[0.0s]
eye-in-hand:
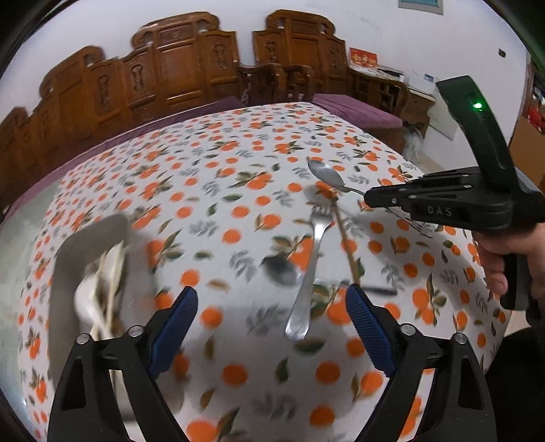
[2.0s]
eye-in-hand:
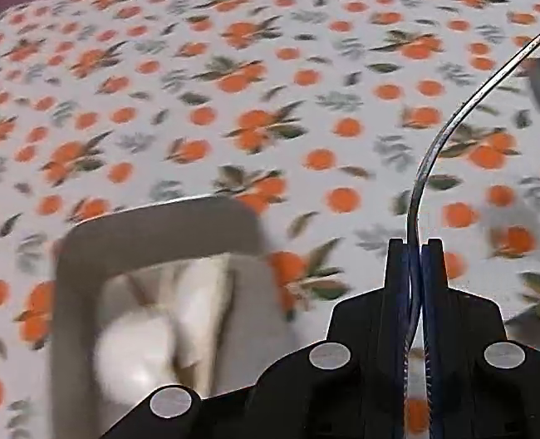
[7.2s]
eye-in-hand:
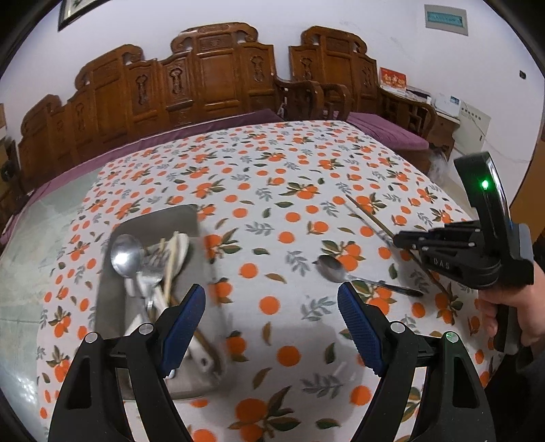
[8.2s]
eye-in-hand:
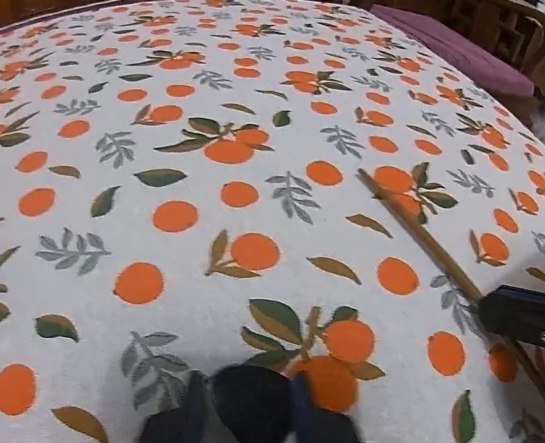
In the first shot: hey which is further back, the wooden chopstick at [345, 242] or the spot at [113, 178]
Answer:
the spot at [113, 178]
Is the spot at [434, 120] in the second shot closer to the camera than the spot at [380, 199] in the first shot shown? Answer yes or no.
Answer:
no
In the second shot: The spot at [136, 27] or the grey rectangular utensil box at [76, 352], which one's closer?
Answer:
the grey rectangular utensil box at [76, 352]
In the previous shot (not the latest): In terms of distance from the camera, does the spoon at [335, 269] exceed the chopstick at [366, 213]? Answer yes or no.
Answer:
no
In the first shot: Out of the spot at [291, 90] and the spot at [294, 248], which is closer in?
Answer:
the spot at [294, 248]
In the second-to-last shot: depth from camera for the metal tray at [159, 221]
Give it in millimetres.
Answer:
237 mm
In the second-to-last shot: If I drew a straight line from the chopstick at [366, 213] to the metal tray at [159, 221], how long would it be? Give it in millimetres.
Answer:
294 mm
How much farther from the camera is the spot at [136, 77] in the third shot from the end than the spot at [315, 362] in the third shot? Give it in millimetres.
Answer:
293 mm
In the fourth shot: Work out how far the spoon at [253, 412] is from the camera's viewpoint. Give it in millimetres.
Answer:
108 mm
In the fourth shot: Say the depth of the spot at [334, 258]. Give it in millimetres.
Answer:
171 mm
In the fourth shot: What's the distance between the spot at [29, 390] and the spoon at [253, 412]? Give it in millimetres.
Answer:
84 mm
